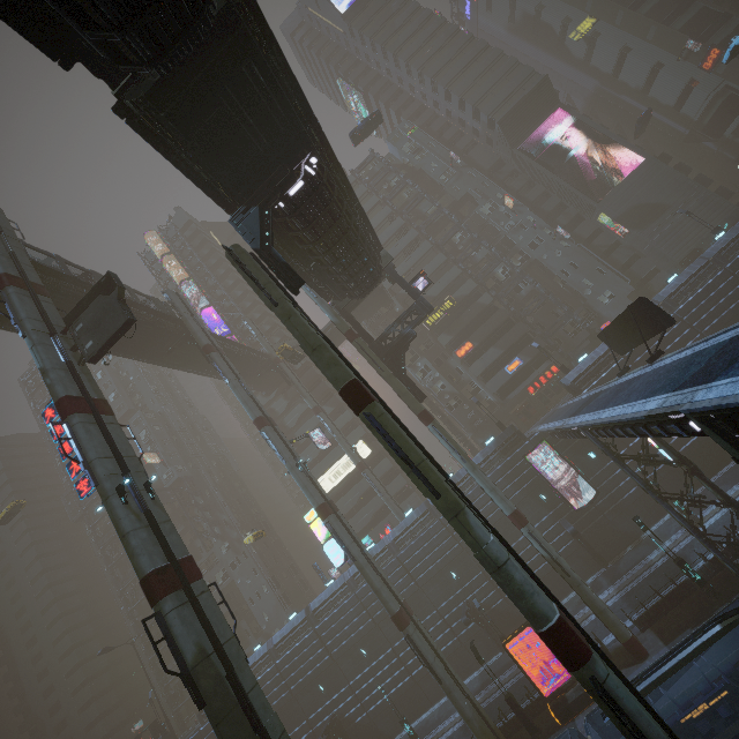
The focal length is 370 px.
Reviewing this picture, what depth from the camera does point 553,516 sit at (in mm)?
34812

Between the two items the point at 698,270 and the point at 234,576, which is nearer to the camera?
the point at 698,270

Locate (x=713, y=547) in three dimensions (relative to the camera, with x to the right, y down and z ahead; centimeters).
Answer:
(1920, 997, 2066)

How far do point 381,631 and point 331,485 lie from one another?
19658mm

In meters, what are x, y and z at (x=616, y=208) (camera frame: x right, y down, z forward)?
(32.50, -21.24, 48.72)

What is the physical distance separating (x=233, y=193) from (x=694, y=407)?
58.2 ft

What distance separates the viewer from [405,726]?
3123cm

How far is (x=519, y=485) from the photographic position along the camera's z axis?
36.1 meters

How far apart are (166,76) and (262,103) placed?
349 cm

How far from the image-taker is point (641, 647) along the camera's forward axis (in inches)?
847

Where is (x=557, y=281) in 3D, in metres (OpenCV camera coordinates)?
(26.76, -12.60, 52.69)

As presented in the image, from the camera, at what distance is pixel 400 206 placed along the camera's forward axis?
5978 cm

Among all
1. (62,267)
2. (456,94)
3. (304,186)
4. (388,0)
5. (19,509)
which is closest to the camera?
(304,186)

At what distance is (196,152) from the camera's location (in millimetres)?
13836

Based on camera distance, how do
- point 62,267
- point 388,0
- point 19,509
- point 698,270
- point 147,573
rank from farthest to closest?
point 388,0 > point 19,509 > point 698,270 > point 62,267 > point 147,573

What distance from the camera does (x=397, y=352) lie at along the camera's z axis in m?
29.9

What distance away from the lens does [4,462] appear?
7788 cm

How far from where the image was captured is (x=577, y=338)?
48.6m

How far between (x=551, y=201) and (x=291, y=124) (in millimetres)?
51184

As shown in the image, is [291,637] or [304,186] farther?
[291,637]

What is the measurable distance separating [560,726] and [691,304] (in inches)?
1401

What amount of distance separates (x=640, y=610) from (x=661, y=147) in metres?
79.6

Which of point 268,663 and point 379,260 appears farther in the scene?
point 268,663
